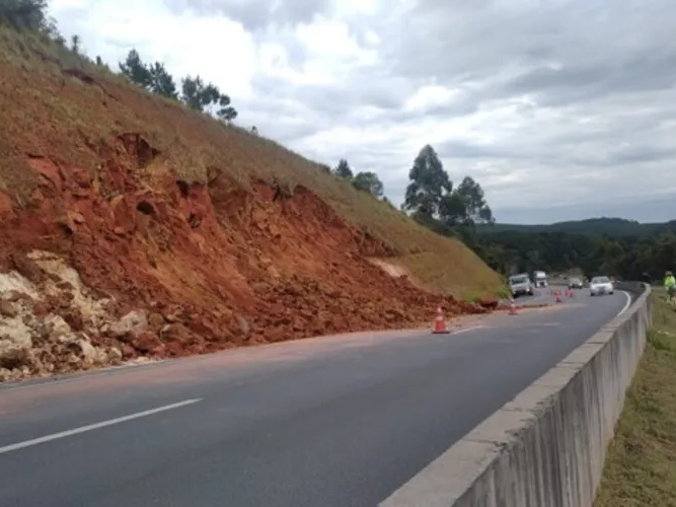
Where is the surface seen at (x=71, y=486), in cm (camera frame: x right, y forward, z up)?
(-202, 633, -177)

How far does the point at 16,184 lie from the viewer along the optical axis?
20558 millimetres

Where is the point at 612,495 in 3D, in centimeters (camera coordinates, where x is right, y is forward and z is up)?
(228, 718, -201)

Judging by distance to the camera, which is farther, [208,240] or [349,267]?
[349,267]

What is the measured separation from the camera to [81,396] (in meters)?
11.2

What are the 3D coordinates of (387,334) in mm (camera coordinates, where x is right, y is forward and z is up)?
(1364, 23513, -2228)

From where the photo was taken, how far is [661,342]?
67.4 feet

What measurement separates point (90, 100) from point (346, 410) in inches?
879

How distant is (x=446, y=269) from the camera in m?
46.9

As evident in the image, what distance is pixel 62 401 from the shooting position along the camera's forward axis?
10.8m

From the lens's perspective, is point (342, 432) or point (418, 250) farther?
point (418, 250)

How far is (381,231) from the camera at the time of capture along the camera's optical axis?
4400 cm

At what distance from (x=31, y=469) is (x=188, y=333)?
1243 cm

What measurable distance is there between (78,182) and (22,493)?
58.6ft

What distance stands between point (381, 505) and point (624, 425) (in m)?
7.68

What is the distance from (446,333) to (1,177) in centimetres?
1203

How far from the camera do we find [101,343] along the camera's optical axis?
1697 centimetres

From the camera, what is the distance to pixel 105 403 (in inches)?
413

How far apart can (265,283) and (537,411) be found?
73.7 feet

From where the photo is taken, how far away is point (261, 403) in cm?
1042

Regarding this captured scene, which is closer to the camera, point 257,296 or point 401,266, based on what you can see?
point 257,296

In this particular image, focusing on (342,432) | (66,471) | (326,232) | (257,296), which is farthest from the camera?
(326,232)

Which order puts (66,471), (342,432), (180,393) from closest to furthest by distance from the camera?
(66,471) < (342,432) < (180,393)
